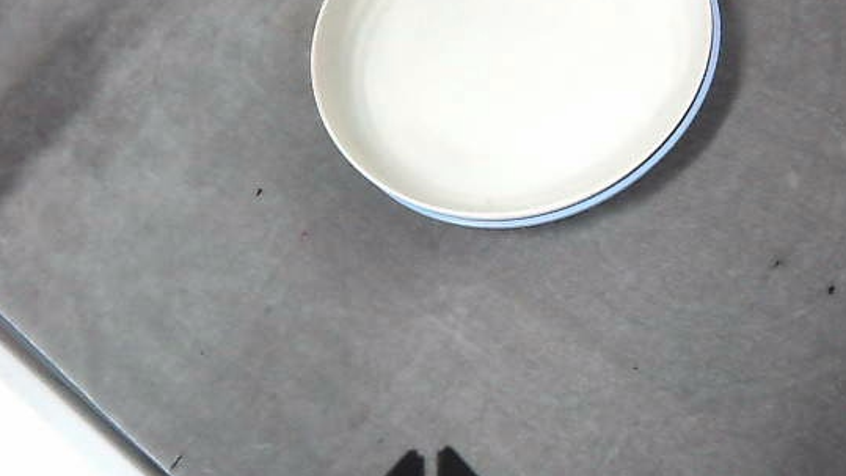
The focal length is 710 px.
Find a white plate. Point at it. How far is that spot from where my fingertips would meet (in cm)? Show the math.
Where the fingertips would meet: pixel (432, 472), depth ≈ 12.3 cm
White plate: pixel (506, 73), depth ≈ 38.5 cm
Forward = object depth - fingertip depth = 38.5 - 12.3 = 26.2 cm
Right of the fingertips ≈ 4.2 cm
Down from the fingertips ≈ -15.5 cm
Distance = sqrt(forward^2 + right^2 + down^2) = sqrt(26.2^2 + 4.2^2 + (-15.5)^2) = 30.7 cm
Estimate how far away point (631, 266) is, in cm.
34.1
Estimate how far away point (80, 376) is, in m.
0.411
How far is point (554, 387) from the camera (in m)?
0.334
